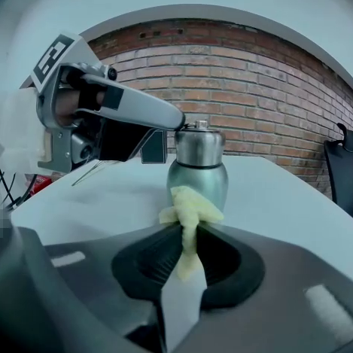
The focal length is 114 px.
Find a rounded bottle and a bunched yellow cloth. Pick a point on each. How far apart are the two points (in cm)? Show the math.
Rounded bottle: at (201, 171), depth ≈ 10.5 cm
Bunched yellow cloth: at (190, 213), depth ≈ 8.3 cm
Offset in the image plane ≈ 3.3 cm
Depth offset = 10.5 - 8.3 = 2.2 cm
Total distance = √(offset in the image plane² + depth offset²) = √(3.3² + 2.2²) = 4.0 cm
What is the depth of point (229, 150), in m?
0.577
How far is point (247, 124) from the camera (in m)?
0.525
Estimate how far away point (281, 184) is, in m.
0.284
